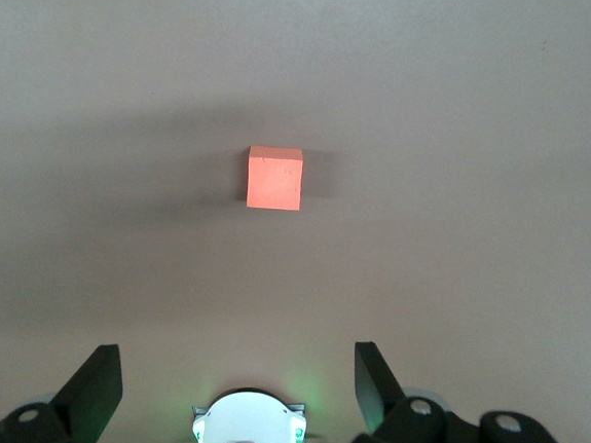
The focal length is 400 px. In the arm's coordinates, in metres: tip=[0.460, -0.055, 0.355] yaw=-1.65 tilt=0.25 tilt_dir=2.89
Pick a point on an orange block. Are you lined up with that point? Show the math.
Orange block: pixel (274, 167)
Going straight down, the gripper lands at: (264, 161)
Error right in the picture: about 0.012 m
Error up in the picture: about -0.006 m
Picture right, in the arm's axes = (cos(yaw), sin(yaw)) = (cos(-1.65), sin(-1.65)) = (-0.079, -0.997)
Picture up, in the arm's axes = (-sin(yaw), cos(yaw)) = (0.997, -0.079)
Move = error right * picture right + error up * picture up = 0.012 * (-0.079, -0.997) + (-0.006) * (0.997, -0.079) = (-0.007, -0.011) m
Goal = tip + move = (0.460, -0.055) + (-0.007, -0.011) = (0.453, -0.066) m
Distance to move = sqrt((-0.007)^2 + (-0.011)^2) = 0.013 m
Lined up (within 0.02 m)? 0.013 < 0.02, so yes
